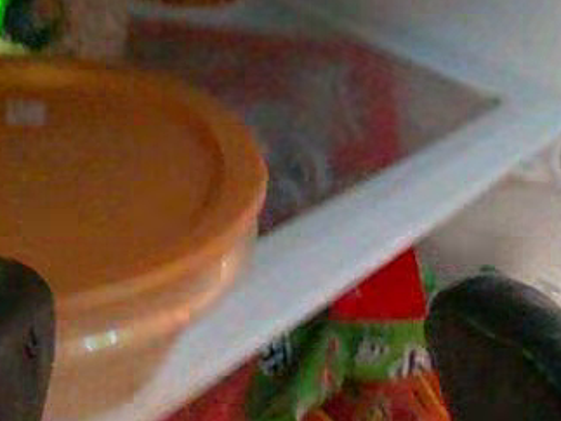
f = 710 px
<question>Distance of the point at (553, 93) from the lens?
[a] 414 mm
[b] 208 mm
[c] 53 mm
[d] 105 mm</question>
<answer>[a]</answer>
<question>For this photo, is the point at (379, 324) or the point at (172, 174) closer to the camera?
[a] the point at (379, 324)
[b] the point at (172, 174)</question>
<answer>[b]</answer>
<question>i need the depth for the point at (429, 20)
[a] 1532 mm
[b] 440 mm
[c] 1010 mm
[d] 666 mm</question>
<answer>[b]</answer>
